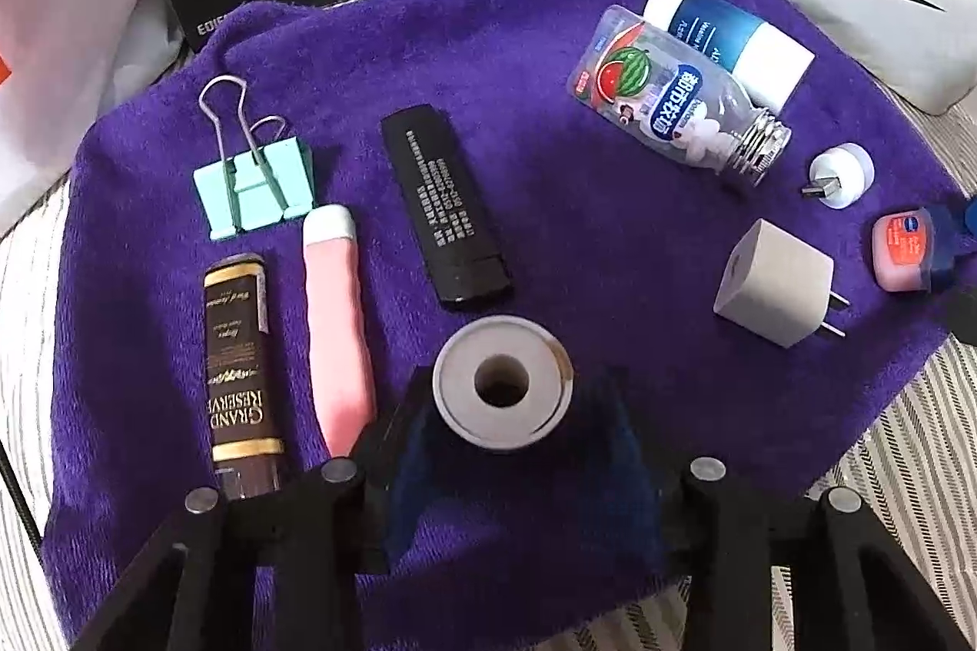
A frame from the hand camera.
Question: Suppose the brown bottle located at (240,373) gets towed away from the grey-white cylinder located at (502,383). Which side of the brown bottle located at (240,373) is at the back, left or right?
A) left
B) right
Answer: B)

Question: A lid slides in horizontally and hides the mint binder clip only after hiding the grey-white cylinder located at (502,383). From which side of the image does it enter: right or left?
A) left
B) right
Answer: B)

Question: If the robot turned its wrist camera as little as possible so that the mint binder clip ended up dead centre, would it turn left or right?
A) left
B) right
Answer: A)

